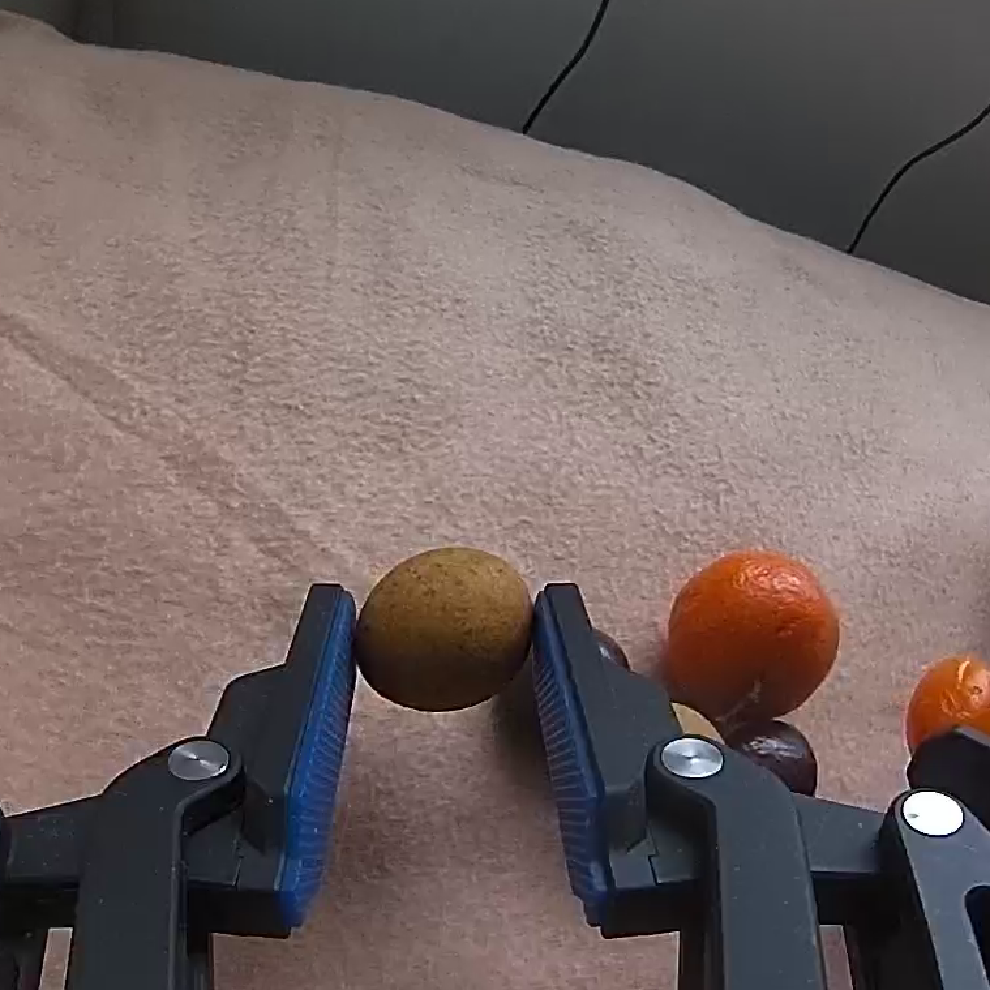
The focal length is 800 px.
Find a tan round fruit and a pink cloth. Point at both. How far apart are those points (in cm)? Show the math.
Tan round fruit: at (442, 638), depth ≈ 10.8 cm
Pink cloth: at (86, 355), depth ≈ 16.7 cm
Gap in the image plane ≈ 9.1 cm
Depth gap = 16.7 − 10.8 = 5.9 cm
Distance = √(gap in the image plane² + depth gap²) = √(9.1² + 5.9²) = 10.8 cm
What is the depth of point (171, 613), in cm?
13.7
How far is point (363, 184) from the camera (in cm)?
23.8
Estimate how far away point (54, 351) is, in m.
0.164
